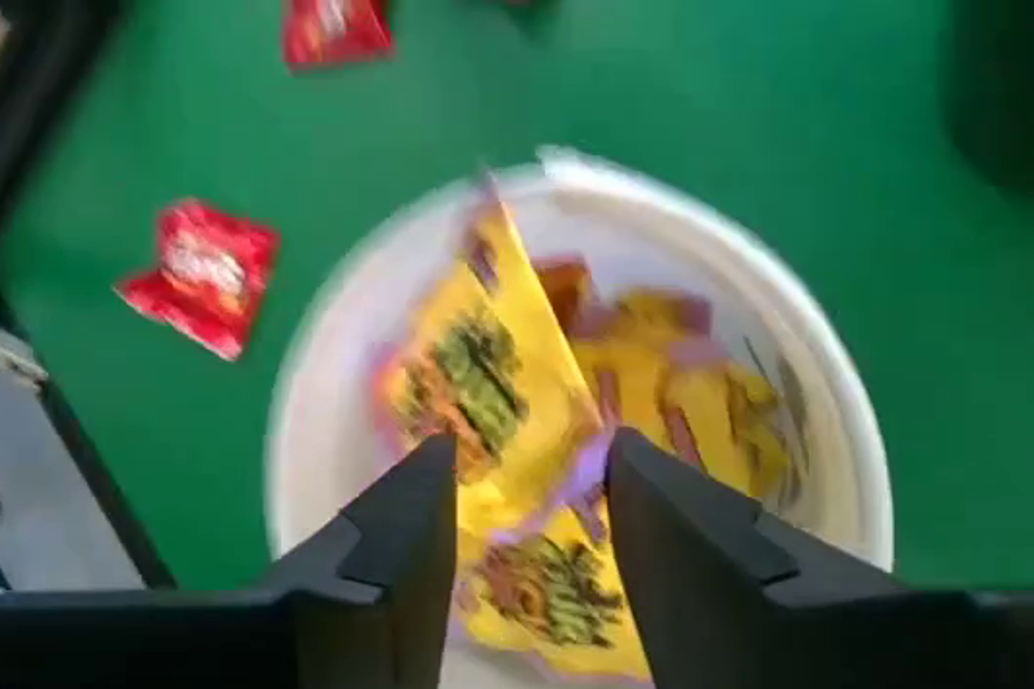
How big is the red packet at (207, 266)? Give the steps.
Real size ≈ 6.8 cm
Edges: (175, 327), (233, 218)
Apparent size = √((233 − 175)² + (327 − 218)²) = 123 px
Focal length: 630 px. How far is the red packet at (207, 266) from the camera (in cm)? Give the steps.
Distance = focal length × real size ÷ apparent size = 630 × 6.8 ÷ 123 = 34.8 cm
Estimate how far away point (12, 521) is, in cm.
177.4
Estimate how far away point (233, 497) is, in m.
0.333
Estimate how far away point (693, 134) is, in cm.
24.4
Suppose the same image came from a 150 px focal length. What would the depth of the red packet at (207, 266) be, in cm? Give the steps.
Distance = focal length × real size ÷ apparent size = 150 × 6.8 ÷ 123 = 8.3 cm
